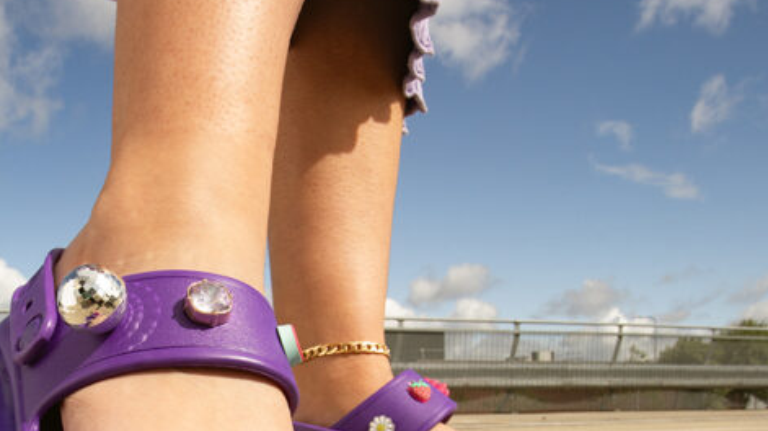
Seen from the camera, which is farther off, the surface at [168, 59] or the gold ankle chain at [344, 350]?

gold ankle chain at [344, 350]

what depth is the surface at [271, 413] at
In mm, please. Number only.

525

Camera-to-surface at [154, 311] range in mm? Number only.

522

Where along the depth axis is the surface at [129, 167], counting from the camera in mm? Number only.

572

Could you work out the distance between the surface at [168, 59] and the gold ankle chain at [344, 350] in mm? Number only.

305

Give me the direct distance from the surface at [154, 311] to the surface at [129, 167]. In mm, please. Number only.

87

